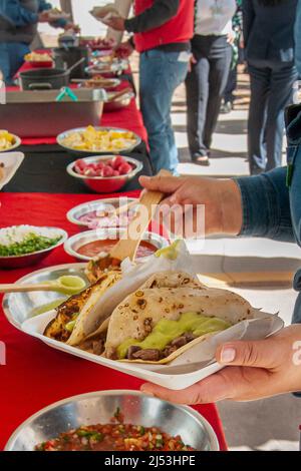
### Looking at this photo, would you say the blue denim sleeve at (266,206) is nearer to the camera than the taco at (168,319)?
No

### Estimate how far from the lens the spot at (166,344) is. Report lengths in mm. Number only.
933

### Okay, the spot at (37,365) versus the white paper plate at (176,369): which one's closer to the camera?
white paper plate at (176,369)

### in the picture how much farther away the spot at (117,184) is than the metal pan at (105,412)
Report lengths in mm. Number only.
717

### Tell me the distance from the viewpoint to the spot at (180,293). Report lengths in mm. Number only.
973

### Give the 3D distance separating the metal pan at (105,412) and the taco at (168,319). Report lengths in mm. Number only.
129

